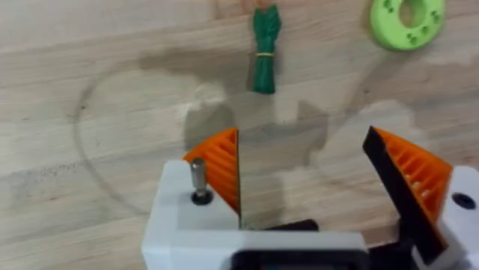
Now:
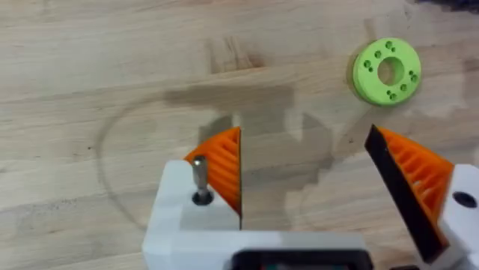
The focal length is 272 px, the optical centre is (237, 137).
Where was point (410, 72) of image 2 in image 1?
[433, 12]
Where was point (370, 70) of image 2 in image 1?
[391, 10]
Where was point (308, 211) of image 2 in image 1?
[321, 166]
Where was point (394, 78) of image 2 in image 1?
[414, 19]
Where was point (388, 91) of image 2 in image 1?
[409, 35]
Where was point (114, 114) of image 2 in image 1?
[108, 68]
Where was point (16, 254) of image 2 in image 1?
[17, 223]
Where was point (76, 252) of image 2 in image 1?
[81, 218]
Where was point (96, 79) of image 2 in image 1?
[83, 29]
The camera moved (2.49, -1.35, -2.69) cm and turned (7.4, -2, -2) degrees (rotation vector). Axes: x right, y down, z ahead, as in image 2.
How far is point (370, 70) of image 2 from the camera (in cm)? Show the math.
In image 1: (391, 10)
Lens distortion: small
With the camera's turn undone = (391, 10) rotated by (-7.4, 2, 2) degrees = (400, 54)
Shift in x = 400 − 370 = 30 px
Pixels from centre = 400 − 237 = 163 px
Depth = (focal length × move right − pixels from centre × move ahead) ÷ shift = (272 × 2.49 − 163 × (-2.69)) ÷ 30 = (677.28 − (-438.47)) ÷ 30 = 1115.75 ÷ 30 = 37.2 cm
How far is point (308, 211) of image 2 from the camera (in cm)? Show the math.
In image 1: (321, 166)
Lens distortion: small
With the camera's turn undone = (321, 166) rotated by (-7.4, 2, 2) degrees = (332, 206)
Shift in x = 332 − 308 = 24 px
Pixels from centre = 332 − 237 = 95 px
Depth = (focal length × move right − pixels from centre × move ahead) ÷ shift = (272 × 2.49 − 95 × (-2.69)) ÷ 24 = (677.28 − (-255.55)) ÷ 24 = 932.83 ÷ 24 = 38.9 cm
